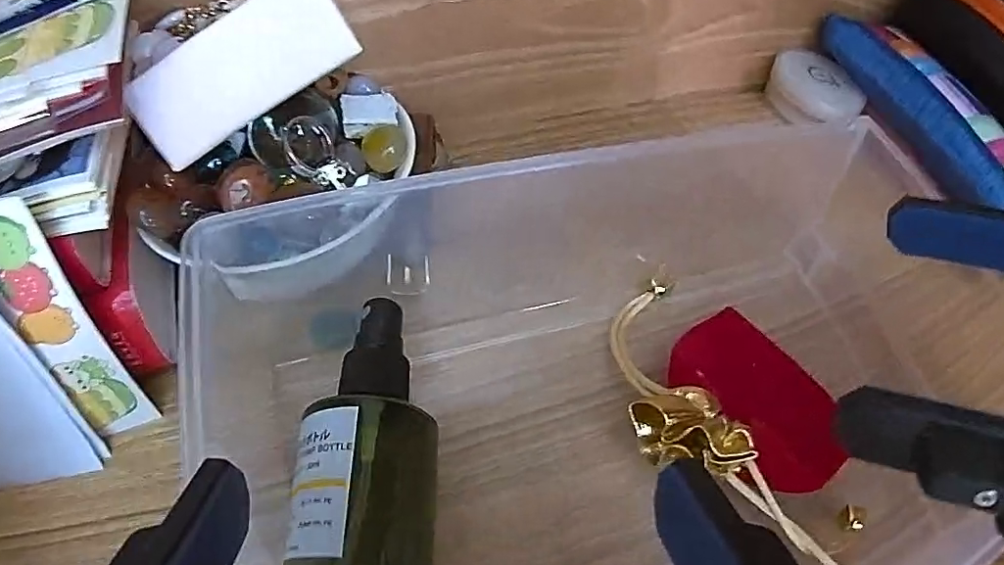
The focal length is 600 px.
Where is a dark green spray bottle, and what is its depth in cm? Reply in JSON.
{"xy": [363, 489], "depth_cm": 14.7}
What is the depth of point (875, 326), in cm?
22.8
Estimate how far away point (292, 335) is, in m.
0.21
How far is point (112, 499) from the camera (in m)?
0.18
